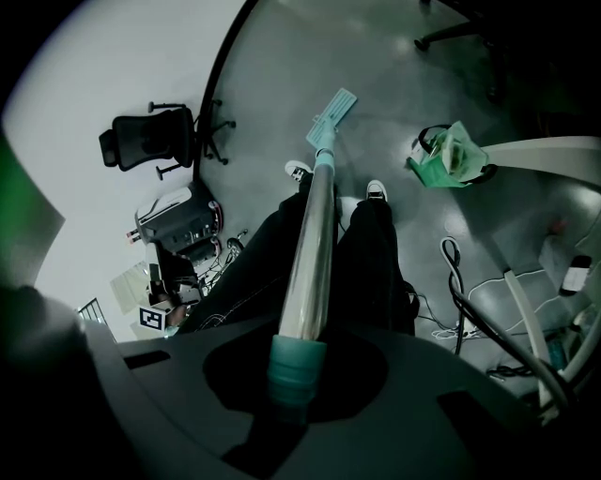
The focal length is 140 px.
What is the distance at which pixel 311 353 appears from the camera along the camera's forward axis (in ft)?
0.22

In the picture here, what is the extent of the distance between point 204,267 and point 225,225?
1.22 metres

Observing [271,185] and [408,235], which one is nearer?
[408,235]

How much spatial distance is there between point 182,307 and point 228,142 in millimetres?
1415

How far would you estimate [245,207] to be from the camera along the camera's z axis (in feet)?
4.44

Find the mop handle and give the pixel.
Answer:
(315, 235)

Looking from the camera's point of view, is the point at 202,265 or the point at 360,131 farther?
the point at 202,265

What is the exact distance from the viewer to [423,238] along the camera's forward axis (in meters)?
0.60

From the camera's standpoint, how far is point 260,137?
88.0 cm

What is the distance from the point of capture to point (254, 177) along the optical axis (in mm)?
1089

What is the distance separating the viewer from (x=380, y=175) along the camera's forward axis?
60.4 centimetres

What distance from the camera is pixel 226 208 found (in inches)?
62.39

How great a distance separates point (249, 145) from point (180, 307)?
1176 millimetres

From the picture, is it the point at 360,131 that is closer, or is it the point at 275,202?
the point at 360,131

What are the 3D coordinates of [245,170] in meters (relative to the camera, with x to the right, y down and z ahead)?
(-0.485, -0.617, 1.117)

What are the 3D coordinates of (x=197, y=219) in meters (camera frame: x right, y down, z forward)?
(-1.251, -0.252, 1.485)

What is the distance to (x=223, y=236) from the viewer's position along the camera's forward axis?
6.565 ft

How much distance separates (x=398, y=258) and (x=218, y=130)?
1.87 m
